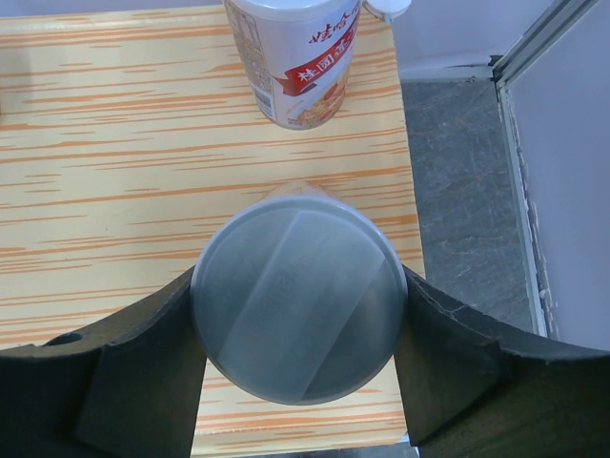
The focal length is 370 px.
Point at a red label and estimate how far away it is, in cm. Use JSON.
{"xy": [299, 80], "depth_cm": 18.9}
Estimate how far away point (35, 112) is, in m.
0.257
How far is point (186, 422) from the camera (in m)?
0.105
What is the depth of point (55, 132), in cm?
25.5
